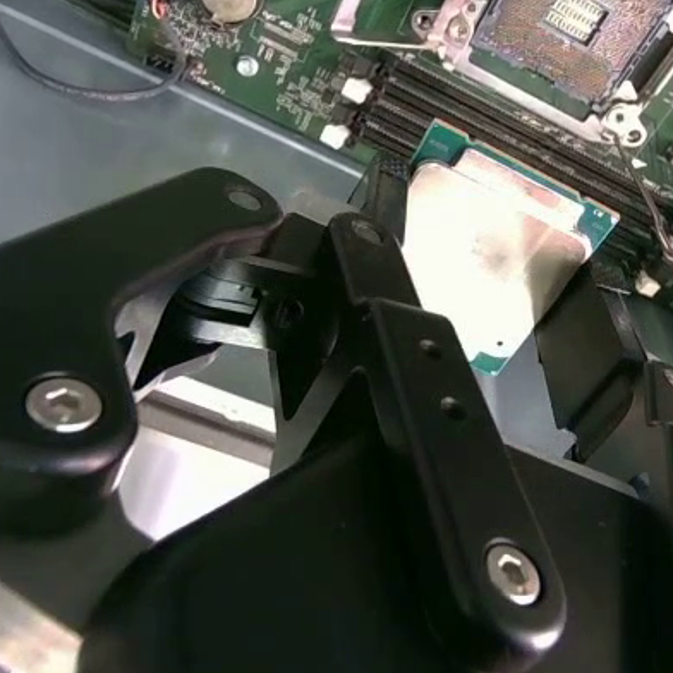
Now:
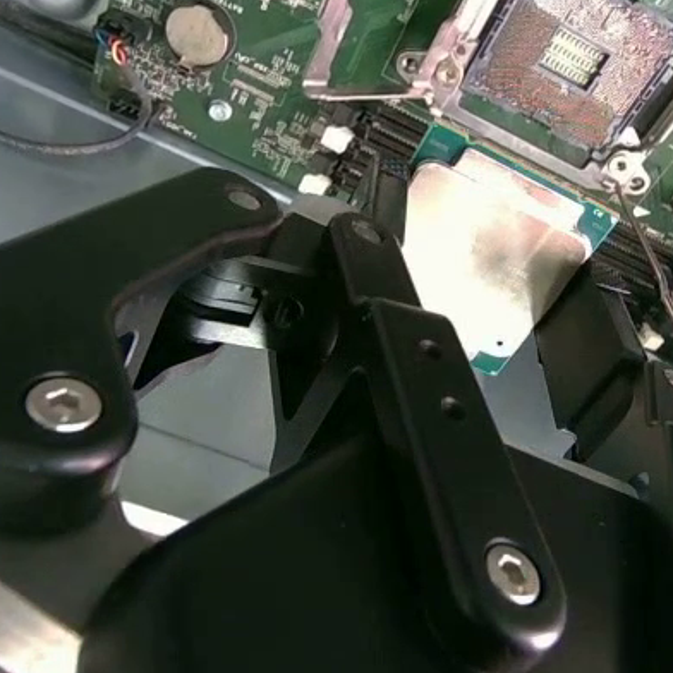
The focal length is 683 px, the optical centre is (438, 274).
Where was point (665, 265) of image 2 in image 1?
[660, 214]
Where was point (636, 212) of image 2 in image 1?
[634, 163]
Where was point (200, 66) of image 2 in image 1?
[230, 22]
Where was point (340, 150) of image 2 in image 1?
[360, 100]
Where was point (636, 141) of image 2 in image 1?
[633, 95]
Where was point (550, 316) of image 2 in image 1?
on the gripper
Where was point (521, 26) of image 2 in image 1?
out of view
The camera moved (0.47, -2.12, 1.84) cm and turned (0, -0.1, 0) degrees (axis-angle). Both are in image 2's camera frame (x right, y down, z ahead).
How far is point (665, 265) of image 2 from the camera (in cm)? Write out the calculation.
Match in image 1: (660, 214)
Lens distortion: small
Corrected for the turn = (660, 214) rotated by (0, 0.1, 0) degrees = (661, 214)
Parallax in y = 214 - 265 = -51 px
Pixels from centre = 214 - 274 = -60 px
Depth = (focal length * move down - pixels from centre * move ahead) / parallax = (683 * (-2.12) - (-60) * 1.84) / (-51) = (-1447.96 - (-110.4)) / (-51) = -1337.56 / (-51) = 26.2 cm
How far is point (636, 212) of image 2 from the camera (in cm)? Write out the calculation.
Match in image 1: (634, 163)
Lens distortion: small
Corrected for the turn = (634, 163) rotated by (0, 0.1, 0) degrees = (635, 163)
Parallax in y = 163 - 212 = -49 px
Pixels from centre = 163 - 274 = -111 px
Depth = (focal length * move down - pixels from centre * move ahead) / parallax = (683 * (-2.12) - (-111) * 1.84) / (-49) = (-1447.96 - (-204.24)) / (-49) = -1243.72 / (-49) = 25.4 cm
